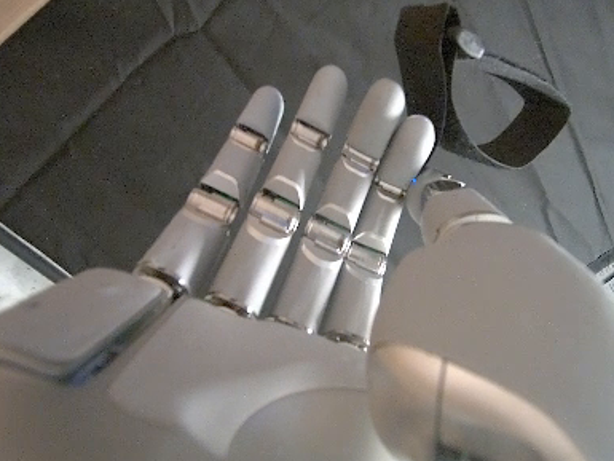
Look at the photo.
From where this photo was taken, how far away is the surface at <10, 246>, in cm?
54.2 cm.
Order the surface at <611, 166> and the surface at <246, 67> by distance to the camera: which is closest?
The surface at <246, 67>.
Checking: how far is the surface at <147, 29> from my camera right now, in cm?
46.6 cm.
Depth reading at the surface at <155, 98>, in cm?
49.5 cm.
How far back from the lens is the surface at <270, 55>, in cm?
49.2 cm.
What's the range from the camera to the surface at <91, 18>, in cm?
45.4 cm.
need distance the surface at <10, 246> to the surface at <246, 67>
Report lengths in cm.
41.6 cm.
